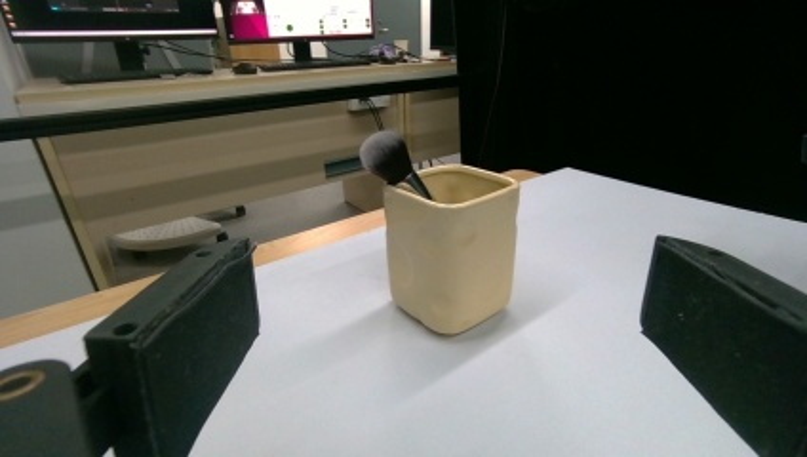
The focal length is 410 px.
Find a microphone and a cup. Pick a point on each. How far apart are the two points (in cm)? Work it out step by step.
Microphone: at (381, 151), depth ≈ 29.2 cm
Cup: at (452, 231), depth ≈ 27.1 cm
Difference across the image ≈ 7.3 cm
Depth difference = 29.2 − 27.1 = 2.1 cm
Total distance = √(difference across the image² + depth difference²) = √(7.3² + 2.1²) = 7.6 cm
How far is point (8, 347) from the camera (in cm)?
32.1
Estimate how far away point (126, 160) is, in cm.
120.3
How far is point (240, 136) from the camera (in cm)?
137.0
